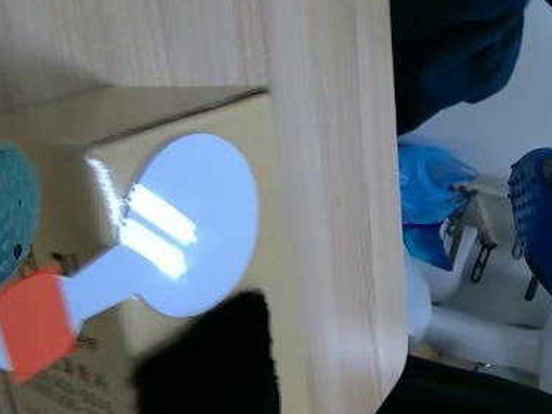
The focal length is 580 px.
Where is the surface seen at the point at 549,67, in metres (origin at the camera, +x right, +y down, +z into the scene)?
(0.689, -0.349, 1.380)

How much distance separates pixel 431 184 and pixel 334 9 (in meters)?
1.511

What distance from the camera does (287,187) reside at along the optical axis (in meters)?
0.461

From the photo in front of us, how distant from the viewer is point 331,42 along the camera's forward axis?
0.479m

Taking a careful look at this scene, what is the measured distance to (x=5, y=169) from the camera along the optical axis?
0.102m

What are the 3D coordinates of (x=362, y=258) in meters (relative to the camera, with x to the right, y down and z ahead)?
(0.085, 0.050, 0.569)

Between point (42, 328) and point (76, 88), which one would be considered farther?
point (76, 88)

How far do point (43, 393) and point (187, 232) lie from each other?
0.106 meters

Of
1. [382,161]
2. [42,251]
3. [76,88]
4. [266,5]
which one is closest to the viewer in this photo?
[42,251]

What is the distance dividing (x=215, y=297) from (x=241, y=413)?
0.057 metres

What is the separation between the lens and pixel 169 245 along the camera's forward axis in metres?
0.222

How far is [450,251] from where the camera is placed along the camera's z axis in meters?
2.157

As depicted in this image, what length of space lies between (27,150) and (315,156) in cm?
30.5

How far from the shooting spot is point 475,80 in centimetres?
66.9

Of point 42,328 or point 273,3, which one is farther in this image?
point 273,3

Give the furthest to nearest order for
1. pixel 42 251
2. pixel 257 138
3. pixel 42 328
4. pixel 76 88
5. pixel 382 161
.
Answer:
pixel 382 161 → pixel 76 88 → pixel 257 138 → pixel 42 251 → pixel 42 328

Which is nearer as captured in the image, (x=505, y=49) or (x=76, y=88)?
(x=76, y=88)

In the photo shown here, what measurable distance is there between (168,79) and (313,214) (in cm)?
19.1

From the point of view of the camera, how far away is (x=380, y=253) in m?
0.595

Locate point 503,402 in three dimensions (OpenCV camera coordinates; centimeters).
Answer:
(35.7, 30.7, 90.5)

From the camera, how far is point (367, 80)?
534 mm

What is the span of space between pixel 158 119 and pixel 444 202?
1.804m

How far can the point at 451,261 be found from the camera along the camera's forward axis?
2203 millimetres
